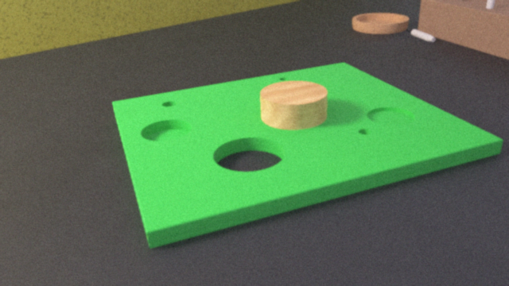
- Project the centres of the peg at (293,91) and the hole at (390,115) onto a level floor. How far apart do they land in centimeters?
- 6.6 cm
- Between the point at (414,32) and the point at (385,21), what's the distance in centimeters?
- 8.1 cm
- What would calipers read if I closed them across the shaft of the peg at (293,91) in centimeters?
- 4.6 cm
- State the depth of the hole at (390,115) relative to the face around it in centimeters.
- 0.3 cm
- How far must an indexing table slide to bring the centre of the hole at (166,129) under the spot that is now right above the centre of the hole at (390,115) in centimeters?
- 15.3 cm
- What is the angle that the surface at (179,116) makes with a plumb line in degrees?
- 88°
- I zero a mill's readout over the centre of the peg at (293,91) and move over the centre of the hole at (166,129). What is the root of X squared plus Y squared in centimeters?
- 8.8 cm
